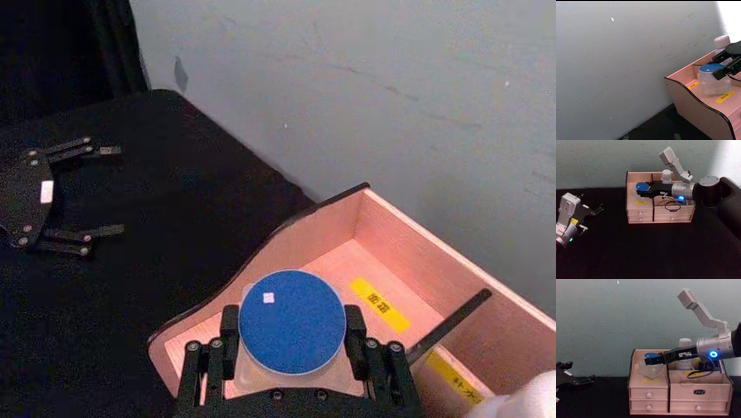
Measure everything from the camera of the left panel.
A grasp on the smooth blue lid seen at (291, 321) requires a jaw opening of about 46 millimeters.
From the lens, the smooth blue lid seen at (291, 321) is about 145 millimeters away.
